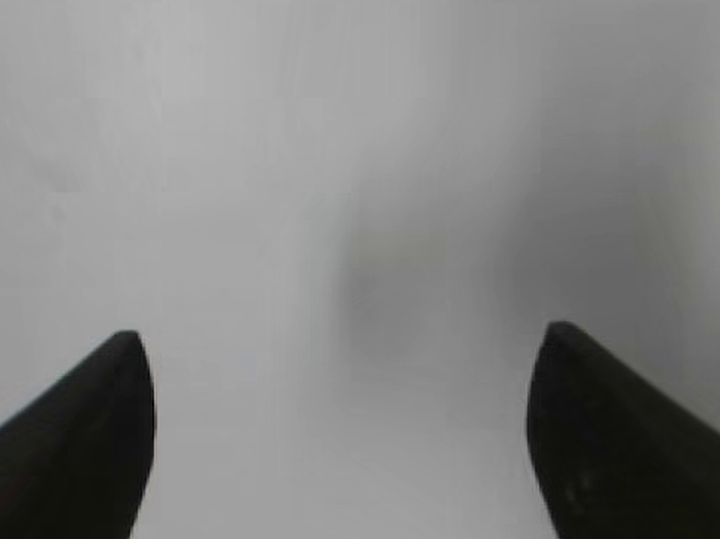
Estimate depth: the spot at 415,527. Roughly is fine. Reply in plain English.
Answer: Maybe 262 mm.
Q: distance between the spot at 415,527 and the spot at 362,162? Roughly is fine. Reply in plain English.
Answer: Straight line: 131 mm.
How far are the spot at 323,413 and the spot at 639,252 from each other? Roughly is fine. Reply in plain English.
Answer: Just about 116 mm.
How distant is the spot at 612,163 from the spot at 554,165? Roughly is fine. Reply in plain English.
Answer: Roughly 18 mm in a straight line.
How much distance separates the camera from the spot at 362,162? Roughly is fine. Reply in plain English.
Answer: Its depth is about 224 mm.
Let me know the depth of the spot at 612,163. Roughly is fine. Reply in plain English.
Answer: 224 mm from the camera.
